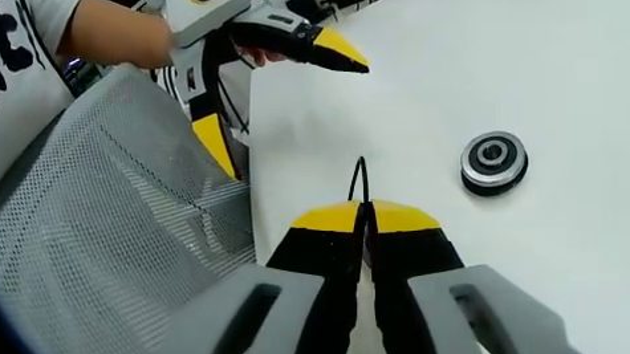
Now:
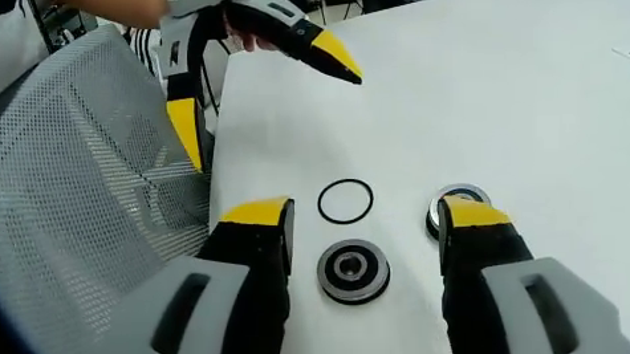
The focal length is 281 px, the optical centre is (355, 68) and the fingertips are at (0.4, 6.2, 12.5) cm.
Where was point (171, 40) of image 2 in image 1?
[185, 68]
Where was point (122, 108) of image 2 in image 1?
[153, 136]
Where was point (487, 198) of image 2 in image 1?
[518, 141]
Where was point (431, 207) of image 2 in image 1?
[464, 164]
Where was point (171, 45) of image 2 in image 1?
[186, 73]
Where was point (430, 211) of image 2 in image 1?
[464, 168]
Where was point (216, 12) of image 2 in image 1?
[223, 35]
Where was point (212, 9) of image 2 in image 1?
[217, 33]
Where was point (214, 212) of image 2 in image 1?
[257, 215]
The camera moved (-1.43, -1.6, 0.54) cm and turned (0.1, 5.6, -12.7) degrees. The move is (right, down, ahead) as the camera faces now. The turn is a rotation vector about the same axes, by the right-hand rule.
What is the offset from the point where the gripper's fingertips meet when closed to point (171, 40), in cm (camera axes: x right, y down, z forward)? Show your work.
Same point in image 1: (185, 68)
Lens distortion: too large to triangulate
Estimated depth ≈ 18.3 cm
Right of the camera ≈ -14.2 cm
Down from the camera ≈ -2.1 cm
From the fingertips = (right, down, depth) − fingertips = (-14.2, -2.1, 18.3) − (0.4, 6.2, 12.5) = (-14.6, -8.3, 5.8) cm
Is that point where the fingertips would close? no
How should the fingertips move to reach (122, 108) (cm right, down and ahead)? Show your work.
Same point in image 1: (153, 136)
Lens distortion: too large to triangulate
Estimated depth ≈ 19.4 cm
Right of the camera ≈ -21.8 cm
Down from the camera ≈ 3.7 cm
From the fingertips = (right, down, depth) − fingertips = (-21.8, 3.7, 19.4) − (0.4, 6.2, 12.5) = (-22.2, -2.5, 6.9) cm
Is that point where the fingertips would close? no
